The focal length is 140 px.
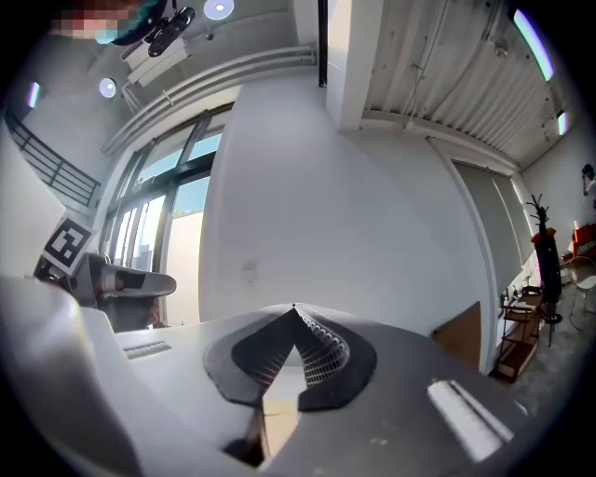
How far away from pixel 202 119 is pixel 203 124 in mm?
167

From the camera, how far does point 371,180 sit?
3.018ft

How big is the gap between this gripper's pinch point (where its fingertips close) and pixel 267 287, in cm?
73.1

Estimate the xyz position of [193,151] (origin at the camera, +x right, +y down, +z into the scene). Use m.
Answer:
(-1.624, -1.321, 1.709)

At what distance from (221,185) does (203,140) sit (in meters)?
1.652

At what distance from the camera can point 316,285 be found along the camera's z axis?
2.473ft

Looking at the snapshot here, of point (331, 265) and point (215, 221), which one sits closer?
point (331, 265)

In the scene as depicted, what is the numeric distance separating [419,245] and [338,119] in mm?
1208

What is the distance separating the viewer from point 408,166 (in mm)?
942

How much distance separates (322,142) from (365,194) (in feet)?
1.962

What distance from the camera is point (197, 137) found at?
183.3cm

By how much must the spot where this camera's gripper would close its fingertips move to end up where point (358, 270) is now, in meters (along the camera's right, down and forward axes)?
(0.363, 0.148, 0.647)

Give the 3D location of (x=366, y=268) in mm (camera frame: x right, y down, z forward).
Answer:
(402, 192, 752)

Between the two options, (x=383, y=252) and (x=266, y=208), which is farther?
(x=266, y=208)

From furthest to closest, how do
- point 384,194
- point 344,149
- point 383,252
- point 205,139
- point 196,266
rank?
1. point 205,139
2. point 196,266
3. point 344,149
4. point 384,194
5. point 383,252

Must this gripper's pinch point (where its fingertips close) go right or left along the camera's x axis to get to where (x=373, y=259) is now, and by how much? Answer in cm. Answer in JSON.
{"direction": "right", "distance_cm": 46.2}

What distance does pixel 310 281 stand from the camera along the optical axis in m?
0.763

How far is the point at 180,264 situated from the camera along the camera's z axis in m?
1.205

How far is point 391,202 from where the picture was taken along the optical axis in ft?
2.815

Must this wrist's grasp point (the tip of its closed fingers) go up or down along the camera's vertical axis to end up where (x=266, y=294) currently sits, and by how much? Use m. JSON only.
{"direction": "down", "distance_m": 0.288}

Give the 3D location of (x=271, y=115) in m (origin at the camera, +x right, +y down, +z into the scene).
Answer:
(-0.280, -1.334, 1.260)

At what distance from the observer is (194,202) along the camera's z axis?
1.415 meters

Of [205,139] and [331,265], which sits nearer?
[331,265]

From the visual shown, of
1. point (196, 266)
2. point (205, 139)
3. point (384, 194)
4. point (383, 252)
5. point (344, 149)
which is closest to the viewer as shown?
point (383, 252)

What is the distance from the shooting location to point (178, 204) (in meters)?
1.447

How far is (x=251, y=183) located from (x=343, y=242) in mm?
773

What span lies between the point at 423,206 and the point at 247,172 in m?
1.382
